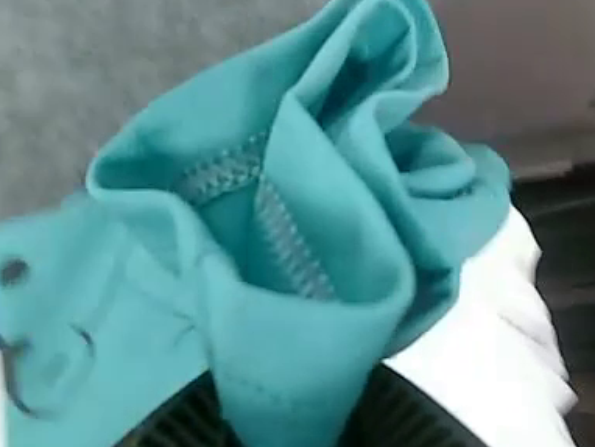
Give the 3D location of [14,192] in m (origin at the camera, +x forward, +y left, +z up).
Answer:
(0.255, 0.098, 0.011)

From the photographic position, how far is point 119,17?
0.254 m

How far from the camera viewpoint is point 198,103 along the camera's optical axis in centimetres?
14.0

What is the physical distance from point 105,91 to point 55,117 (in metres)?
0.020

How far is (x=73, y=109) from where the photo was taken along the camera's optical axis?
0.833 feet

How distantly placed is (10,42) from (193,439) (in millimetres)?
203

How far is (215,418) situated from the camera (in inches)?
4.29

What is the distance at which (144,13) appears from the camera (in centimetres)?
25.3

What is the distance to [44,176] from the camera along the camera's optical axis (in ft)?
0.832

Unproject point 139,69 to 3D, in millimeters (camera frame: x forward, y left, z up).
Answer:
(252, 55, 53)

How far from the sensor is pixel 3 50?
10.22 inches

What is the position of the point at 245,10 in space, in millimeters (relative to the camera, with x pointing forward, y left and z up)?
(248, 18, 73)

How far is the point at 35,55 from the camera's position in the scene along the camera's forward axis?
0.845 feet

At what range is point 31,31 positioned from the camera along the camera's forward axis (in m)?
0.259

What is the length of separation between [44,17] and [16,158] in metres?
0.050
